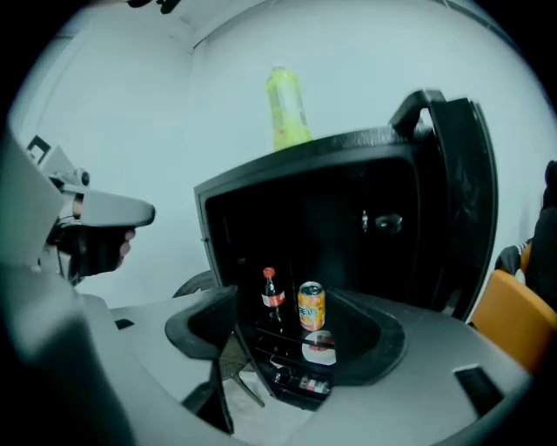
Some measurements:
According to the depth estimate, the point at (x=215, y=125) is 64.5 cm from the camera.
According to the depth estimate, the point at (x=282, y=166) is 15.1 cm from the camera.
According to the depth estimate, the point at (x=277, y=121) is 17.6 cm from the camera.
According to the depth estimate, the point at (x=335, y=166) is 12.8 cm from the camera.
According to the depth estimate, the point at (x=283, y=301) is 31.8 cm from the camera.
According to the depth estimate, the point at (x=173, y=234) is 66.9 cm from the camera.
